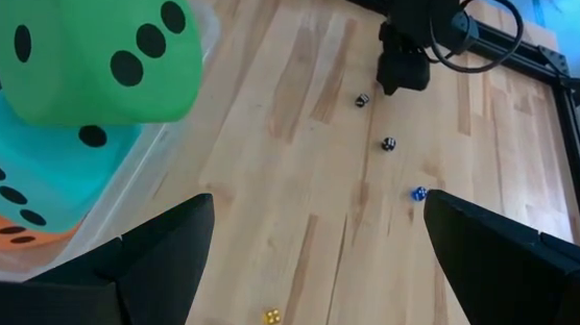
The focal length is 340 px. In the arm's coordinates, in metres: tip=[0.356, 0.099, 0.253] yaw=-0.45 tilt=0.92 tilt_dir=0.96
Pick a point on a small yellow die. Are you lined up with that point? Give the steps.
Small yellow die: pixel (272, 318)
Going straight down, the gripper lands at: (249, 309)
Error right in the picture ≈ 0.023 m
Error up in the picture ≈ -0.008 m
Picture right, in the arm's axes = (cos(yaw), sin(yaw)) = (cos(-0.45), sin(-0.45)) = (0.900, -0.435)
Picture up, in the arm's axes = (-sin(yaw), cos(yaw)) = (0.435, 0.900)
Move = error right * picture right + error up * picture up = 0.023 * (0.900, -0.435) + (-0.008) * (0.435, 0.900) = (0.017, -0.017) m
Target = tip + move = (0.356, 0.099) + (0.017, -0.017) = (0.373, 0.082) m
Length of the move = sqrt(0.017^2 + (-0.017)^2) = 0.024 m
Lined up (within 0.02 m)? 0.024 >= 0.02, so no
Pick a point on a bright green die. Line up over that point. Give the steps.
Bright green die: pixel (96, 36)
Going straight down, the gripper lands at: (249, 309)
Error right in the picture ≈ -0.095 m
Error up in the picture ≈ 0.076 m
Picture right, in the arm's axes = (cos(yaw), sin(yaw)) = (cos(-0.45), sin(-0.45)) = (0.900, -0.435)
Picture up, in the arm's axes = (-sin(yaw), cos(yaw)) = (0.435, 0.900)
Move = error right * picture right + error up * picture up = -0.095 * (0.900, -0.435) + 0.076 * (0.435, 0.900) = (-0.052, 0.110) m
Target = tip + move = (0.356, 0.099) + (-0.052, 0.110) = (0.304, 0.209) m
Length of the move = sqrt((-0.052)^2 + 0.110^2) = 0.122 m
Lined up to begin with (within 0.02 m)? 0.122 >= 0.02, so no
